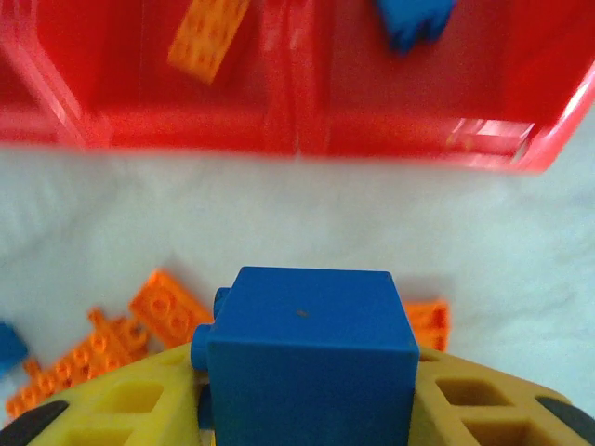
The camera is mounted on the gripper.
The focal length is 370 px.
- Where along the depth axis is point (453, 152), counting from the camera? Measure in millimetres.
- Somewhere near 175mm.
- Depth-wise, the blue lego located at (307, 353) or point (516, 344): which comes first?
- Pretty sure it's the blue lego located at (307, 353).
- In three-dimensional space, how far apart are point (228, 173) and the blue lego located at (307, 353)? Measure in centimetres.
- About 17.8cm apart.
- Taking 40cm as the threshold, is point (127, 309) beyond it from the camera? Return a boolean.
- False
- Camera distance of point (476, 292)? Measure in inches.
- I'd estimate 8.2in.
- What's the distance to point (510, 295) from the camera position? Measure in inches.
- 8.1in, roughly.
